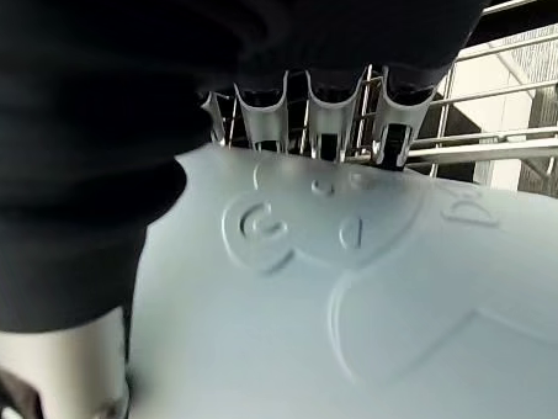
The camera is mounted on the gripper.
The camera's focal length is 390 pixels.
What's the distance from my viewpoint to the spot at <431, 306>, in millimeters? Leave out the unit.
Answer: 97
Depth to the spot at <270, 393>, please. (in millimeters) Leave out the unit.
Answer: 90
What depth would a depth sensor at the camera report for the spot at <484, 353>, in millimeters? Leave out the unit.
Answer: 94
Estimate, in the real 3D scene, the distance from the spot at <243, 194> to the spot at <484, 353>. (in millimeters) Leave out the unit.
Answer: 74
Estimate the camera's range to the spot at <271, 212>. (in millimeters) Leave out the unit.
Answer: 104
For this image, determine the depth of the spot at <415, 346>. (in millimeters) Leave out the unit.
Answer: 94
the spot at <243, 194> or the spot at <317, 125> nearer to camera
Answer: spot at <243, 194>
